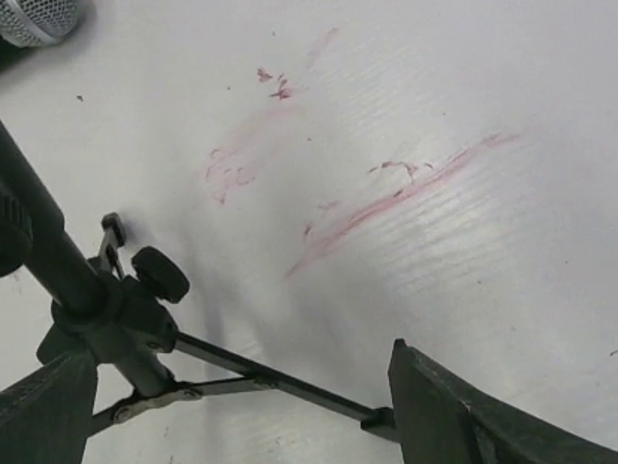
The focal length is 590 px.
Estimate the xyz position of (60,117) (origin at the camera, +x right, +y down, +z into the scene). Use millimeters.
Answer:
(-146, -67, 341)

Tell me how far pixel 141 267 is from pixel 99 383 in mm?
117

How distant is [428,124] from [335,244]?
6.6cm

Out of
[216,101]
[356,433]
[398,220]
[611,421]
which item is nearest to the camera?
[611,421]

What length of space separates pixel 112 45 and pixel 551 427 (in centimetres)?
32.4

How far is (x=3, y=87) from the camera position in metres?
0.36

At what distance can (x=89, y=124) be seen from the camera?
33.1 cm

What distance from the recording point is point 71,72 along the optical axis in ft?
1.14

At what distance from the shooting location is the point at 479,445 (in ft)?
0.29

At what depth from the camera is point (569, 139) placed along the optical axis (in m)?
0.24

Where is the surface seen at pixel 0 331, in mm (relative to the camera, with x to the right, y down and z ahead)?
(-171, 55, 309)

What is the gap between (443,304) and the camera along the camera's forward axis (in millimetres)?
240

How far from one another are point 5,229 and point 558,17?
0.793 feet

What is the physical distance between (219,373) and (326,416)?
5.4cm

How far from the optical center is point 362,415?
9.20 inches

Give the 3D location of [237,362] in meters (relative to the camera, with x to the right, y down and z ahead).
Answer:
(-0.029, 0.052, 0.230)

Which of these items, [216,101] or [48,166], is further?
[48,166]

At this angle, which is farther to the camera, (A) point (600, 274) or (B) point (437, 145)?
(B) point (437, 145)

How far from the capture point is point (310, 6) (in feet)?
1.00

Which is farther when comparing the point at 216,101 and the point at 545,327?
the point at 216,101

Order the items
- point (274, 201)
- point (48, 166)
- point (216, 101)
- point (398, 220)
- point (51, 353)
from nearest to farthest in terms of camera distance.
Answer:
point (51, 353), point (398, 220), point (274, 201), point (216, 101), point (48, 166)

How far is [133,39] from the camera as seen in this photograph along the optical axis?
34.0 centimetres
